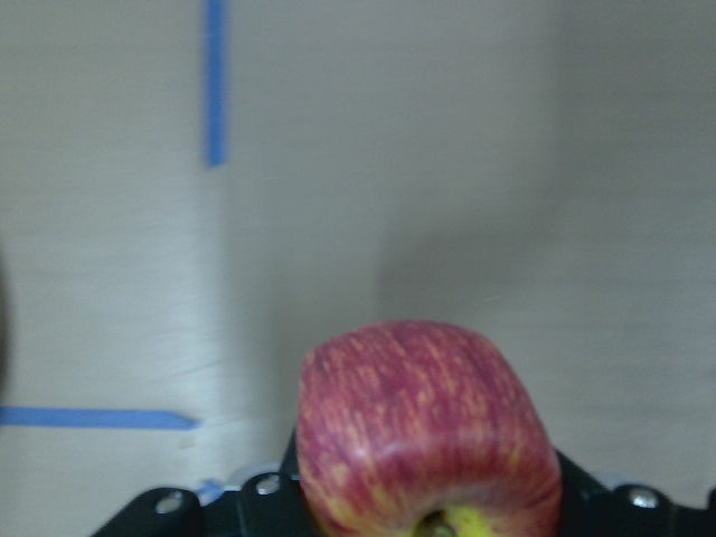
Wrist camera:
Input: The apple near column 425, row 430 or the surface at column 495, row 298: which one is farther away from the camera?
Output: surface at column 495, row 298
